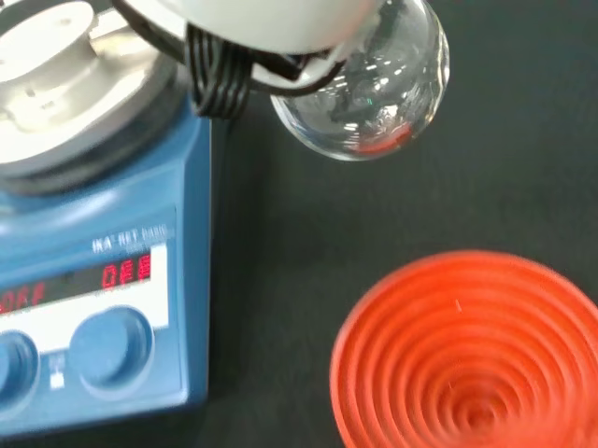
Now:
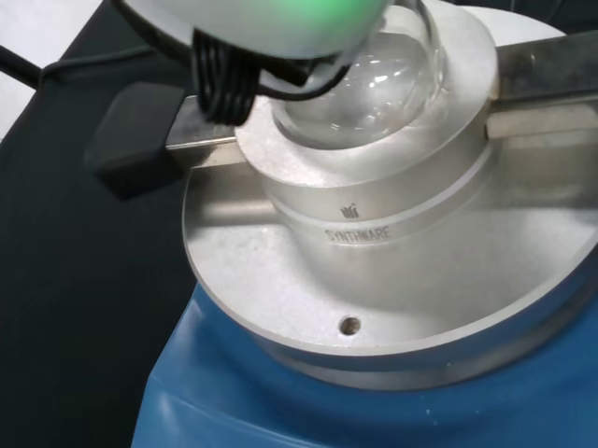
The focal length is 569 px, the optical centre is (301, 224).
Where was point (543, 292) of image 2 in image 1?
[116, 106]
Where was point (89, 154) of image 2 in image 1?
out of view
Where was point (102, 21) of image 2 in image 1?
out of view
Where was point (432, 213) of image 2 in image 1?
[74, 89]
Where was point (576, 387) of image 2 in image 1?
[155, 159]
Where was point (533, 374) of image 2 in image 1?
[139, 161]
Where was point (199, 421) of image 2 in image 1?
out of view
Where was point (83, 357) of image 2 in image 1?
out of view
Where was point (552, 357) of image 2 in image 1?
[149, 153]
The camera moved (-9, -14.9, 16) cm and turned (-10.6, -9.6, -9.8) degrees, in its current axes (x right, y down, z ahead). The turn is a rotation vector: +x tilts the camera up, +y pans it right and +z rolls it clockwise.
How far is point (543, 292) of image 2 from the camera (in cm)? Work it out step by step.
In image 1: (116, 106)
Lens distortion: small
With the camera's turn undone = (116, 106) rotated by (10.6, 9.6, 9.8) degrees = (241, -26)
Disparity in y = -26 - 292 = -318 px
Pixels from centre = -26 - 224 = -250 px
Depth = (focal length · move down - pixels from centre · move ahead) / disparity = (569 · (-14.9) - (-250) · 16) / (-318) = (-8478.1 - (-4000)) / (-318) = -4478.1 / (-318) = 14.1 cm
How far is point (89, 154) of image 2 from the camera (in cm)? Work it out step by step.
In image 1: out of view, so can't triangulate
Estimated depth ≈ 19.5 cm
